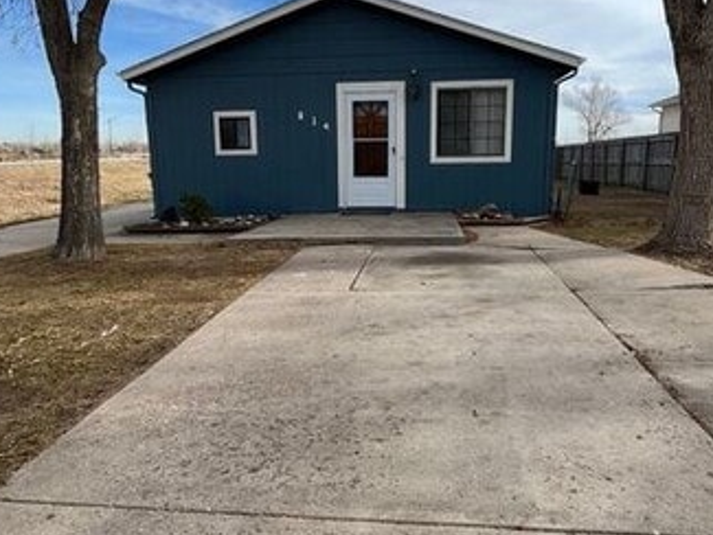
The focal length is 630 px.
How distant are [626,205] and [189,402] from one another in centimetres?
1375

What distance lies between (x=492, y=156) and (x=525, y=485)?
30.9 feet

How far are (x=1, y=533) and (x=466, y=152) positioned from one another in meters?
10.1

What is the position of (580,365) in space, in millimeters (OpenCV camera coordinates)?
(1376, 598, 3826)

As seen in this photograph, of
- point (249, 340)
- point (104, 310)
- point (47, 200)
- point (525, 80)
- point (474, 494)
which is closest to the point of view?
point (474, 494)

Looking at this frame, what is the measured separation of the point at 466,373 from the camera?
373 centimetres

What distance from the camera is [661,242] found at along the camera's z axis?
755 cm

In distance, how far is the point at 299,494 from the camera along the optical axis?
97.4 inches

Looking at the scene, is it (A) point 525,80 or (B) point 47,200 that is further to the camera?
(B) point 47,200

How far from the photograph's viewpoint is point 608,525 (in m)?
2.21

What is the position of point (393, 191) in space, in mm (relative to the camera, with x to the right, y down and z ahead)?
(702, -1402, 11568)

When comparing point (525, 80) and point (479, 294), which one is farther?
point (525, 80)

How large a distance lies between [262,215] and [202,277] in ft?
16.9

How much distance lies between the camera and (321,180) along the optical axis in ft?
38.6

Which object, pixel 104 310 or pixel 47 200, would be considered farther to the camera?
pixel 47 200

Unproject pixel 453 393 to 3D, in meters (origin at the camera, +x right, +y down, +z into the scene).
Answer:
(0.53, 0.69, 3.45)

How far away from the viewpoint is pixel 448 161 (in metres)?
11.4

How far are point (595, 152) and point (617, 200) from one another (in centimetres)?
992

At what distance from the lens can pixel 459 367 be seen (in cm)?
384

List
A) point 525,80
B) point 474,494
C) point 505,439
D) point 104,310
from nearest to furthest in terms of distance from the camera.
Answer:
1. point 474,494
2. point 505,439
3. point 104,310
4. point 525,80

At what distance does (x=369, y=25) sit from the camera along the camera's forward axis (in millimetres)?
11154

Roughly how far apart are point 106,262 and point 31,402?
15.6 ft

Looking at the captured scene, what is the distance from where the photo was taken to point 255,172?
11943 millimetres
